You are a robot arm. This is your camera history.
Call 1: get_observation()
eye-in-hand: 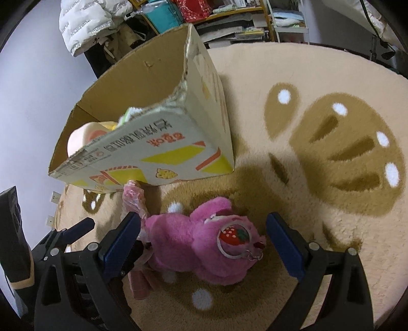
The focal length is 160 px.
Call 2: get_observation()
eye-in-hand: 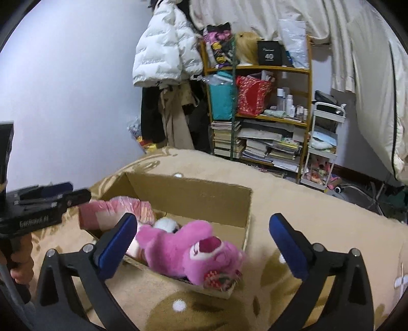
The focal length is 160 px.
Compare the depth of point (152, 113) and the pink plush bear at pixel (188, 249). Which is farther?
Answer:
point (152, 113)
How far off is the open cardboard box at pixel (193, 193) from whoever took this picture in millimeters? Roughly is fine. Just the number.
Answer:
260
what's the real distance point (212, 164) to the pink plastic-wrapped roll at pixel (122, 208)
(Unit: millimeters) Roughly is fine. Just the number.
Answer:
332
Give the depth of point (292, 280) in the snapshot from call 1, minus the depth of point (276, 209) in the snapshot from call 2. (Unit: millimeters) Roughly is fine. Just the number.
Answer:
-219
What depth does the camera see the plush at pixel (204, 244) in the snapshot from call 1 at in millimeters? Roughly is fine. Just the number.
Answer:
100
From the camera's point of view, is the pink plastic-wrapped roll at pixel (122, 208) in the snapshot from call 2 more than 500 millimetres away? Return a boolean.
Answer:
false
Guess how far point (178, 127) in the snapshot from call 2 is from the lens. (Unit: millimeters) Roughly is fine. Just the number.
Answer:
1178
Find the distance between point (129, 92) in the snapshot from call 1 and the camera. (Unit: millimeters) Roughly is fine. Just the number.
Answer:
210
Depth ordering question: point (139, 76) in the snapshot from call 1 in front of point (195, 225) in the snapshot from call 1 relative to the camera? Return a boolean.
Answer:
false
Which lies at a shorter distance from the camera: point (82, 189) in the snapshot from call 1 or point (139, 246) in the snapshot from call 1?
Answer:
point (139, 246) in the snapshot from call 1
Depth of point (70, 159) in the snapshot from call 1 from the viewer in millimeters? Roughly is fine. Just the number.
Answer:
107
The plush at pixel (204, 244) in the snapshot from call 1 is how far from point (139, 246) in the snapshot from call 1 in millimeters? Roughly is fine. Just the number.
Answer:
67
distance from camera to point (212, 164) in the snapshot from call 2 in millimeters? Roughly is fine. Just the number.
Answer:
506
